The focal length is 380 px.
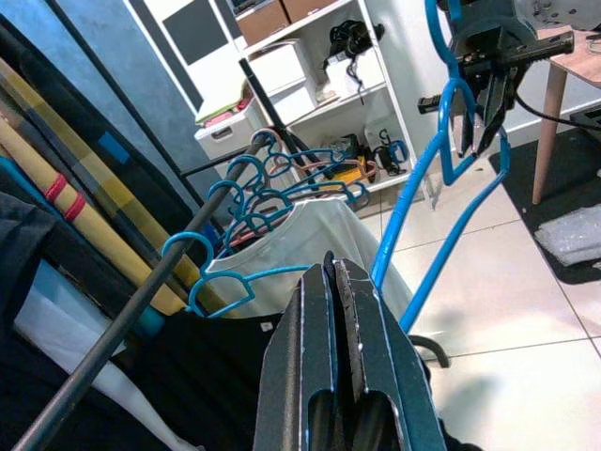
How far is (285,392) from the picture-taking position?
6.6 cm

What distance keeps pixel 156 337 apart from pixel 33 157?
0.830ft

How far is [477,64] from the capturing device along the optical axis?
0.921 ft

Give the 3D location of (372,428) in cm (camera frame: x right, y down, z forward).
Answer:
(1.1, 3.4, 6.2)

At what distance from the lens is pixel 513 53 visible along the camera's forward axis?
27.3cm

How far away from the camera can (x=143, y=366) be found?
46.3cm

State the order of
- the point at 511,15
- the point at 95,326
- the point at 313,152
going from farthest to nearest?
1. the point at 313,152
2. the point at 95,326
3. the point at 511,15

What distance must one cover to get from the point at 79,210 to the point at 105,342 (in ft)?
0.592

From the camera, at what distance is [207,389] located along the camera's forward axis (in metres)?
0.470

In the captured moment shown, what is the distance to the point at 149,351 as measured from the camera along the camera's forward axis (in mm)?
467

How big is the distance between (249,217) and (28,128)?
0.297m

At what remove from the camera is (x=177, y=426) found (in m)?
0.468

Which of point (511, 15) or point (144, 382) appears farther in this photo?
point (144, 382)

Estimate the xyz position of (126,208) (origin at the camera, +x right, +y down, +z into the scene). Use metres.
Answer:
(-0.226, -0.019, 0.491)

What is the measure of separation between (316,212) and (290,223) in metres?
0.051

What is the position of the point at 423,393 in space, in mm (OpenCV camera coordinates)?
(21, 29, 66)

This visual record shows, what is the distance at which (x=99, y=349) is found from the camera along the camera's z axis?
0.336m

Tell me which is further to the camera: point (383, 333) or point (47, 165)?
point (47, 165)

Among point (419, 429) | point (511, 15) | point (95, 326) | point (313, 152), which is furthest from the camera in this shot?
point (313, 152)

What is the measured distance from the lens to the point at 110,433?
1.365 feet

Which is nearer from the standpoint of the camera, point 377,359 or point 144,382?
point 377,359

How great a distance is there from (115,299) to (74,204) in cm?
12.3
